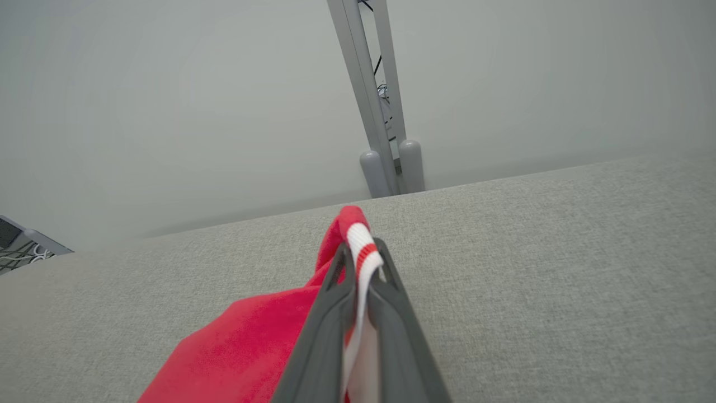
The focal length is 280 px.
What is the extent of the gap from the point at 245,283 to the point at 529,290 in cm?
18.3

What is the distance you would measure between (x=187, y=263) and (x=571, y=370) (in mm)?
273

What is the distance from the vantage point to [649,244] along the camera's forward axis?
0.141 metres

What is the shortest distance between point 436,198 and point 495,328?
10.6 centimetres

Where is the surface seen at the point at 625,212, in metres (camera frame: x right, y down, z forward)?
(0.159, -0.006, 0.158)

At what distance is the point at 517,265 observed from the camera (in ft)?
0.507

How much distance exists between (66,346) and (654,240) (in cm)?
41.6

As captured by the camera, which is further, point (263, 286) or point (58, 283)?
point (58, 283)

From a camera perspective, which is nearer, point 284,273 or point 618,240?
point 618,240

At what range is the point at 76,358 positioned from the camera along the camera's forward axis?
7.98 inches

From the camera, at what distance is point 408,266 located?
0.174 meters

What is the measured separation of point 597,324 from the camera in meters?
0.124

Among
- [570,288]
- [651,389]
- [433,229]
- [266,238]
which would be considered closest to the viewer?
[651,389]

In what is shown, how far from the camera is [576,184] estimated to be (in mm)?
183

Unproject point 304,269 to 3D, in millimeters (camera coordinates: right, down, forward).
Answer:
(-37, 33, 197)

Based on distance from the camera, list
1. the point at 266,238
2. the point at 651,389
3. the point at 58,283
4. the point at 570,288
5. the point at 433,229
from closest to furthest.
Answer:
the point at 651,389 < the point at 570,288 < the point at 433,229 < the point at 266,238 < the point at 58,283

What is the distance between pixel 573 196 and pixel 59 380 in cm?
38.9

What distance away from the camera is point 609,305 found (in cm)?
12.8

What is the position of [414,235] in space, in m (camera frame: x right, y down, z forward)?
(0.039, 0.009, 0.190)

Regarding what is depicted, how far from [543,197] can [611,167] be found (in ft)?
0.187

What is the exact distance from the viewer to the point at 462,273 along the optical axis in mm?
160

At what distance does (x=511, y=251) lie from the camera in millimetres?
161

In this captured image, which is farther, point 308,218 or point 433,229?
point 308,218
